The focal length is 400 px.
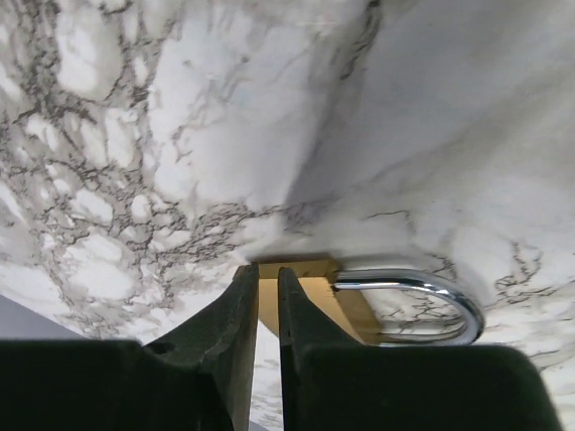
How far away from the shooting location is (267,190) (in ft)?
0.48

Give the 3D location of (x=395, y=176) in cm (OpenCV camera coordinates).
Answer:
(3.3, -1.2, 12.3)

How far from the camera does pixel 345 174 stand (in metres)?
0.13

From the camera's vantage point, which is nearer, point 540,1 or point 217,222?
point 540,1

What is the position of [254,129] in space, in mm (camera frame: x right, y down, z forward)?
(-11, -28, 128)

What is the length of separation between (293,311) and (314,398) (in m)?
0.07

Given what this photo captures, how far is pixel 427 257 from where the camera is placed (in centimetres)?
14.5

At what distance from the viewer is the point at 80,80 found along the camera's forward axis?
0.14 m

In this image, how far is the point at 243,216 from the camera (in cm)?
16.5

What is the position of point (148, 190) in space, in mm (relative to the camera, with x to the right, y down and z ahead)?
(-62, -11, 174)

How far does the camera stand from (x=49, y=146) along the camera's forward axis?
175mm

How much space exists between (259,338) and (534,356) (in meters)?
0.16

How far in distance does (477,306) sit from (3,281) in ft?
1.34

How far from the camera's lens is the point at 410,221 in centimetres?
13.5

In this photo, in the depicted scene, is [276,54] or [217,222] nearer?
[276,54]

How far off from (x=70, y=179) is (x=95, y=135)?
0.146 feet

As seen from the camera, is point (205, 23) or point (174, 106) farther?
point (174, 106)

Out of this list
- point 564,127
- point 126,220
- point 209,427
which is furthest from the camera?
point 126,220

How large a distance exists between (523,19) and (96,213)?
0.20m

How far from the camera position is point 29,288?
0.36 m

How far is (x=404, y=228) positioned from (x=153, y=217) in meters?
0.12

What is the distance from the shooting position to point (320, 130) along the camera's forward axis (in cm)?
12.0

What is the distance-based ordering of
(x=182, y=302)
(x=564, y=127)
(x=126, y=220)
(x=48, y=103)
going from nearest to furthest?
1. (x=564, y=127)
2. (x=48, y=103)
3. (x=126, y=220)
4. (x=182, y=302)
